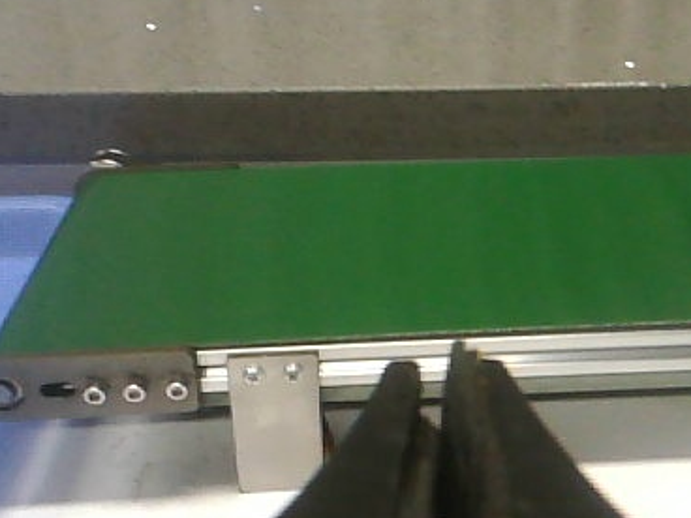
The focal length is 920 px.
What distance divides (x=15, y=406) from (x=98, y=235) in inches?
3.76

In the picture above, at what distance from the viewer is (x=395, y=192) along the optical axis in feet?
1.471

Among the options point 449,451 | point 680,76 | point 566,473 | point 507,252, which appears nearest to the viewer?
point 566,473

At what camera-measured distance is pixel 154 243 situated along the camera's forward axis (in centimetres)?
42.0

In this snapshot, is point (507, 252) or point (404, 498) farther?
point (507, 252)

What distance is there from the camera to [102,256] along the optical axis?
1.348 feet

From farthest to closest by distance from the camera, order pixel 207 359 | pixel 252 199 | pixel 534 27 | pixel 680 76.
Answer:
pixel 534 27 > pixel 680 76 > pixel 252 199 > pixel 207 359

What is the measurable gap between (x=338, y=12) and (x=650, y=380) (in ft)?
1.216

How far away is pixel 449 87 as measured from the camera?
50.6 centimetres

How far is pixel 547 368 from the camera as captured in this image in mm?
355

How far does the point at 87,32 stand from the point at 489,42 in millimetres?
254

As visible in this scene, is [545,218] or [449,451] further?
[545,218]

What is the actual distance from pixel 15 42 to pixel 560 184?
348 millimetres

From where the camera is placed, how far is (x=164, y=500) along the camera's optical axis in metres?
0.384

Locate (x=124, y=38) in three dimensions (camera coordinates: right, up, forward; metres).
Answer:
(-0.136, 0.137, 0.588)

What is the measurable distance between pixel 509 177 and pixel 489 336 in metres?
0.130

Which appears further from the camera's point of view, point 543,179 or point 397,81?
point 397,81

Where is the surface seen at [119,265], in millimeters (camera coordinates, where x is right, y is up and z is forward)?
(-95, -2, 404)

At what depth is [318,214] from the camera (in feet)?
1.425

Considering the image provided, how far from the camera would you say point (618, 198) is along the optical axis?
0.435 meters

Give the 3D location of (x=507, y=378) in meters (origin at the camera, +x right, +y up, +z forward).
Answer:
(0.020, -0.015, 0.113)

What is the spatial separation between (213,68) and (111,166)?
0.091m

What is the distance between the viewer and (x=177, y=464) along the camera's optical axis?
0.400 m
